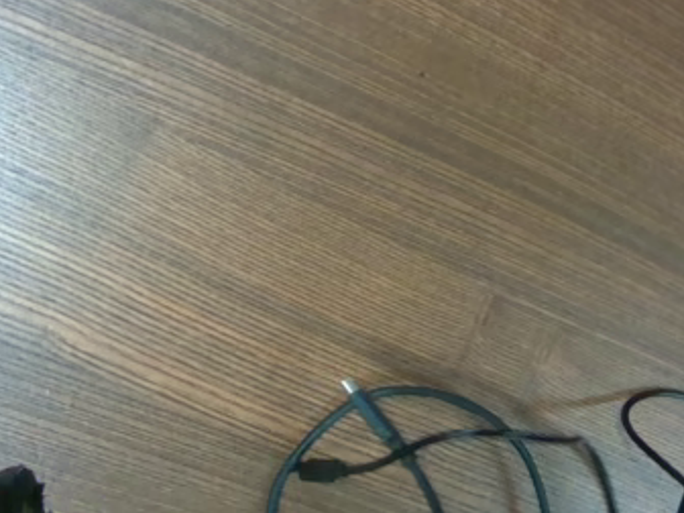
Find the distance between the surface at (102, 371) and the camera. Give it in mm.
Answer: ~264 mm.
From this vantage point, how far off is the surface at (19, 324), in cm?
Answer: ~25.9 cm.
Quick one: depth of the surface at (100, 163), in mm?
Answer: ~269 mm.
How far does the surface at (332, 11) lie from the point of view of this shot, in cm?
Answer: ~29.4 cm.
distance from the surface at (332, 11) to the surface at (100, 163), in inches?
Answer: ~4.7 in.
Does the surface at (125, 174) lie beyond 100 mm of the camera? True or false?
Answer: True.
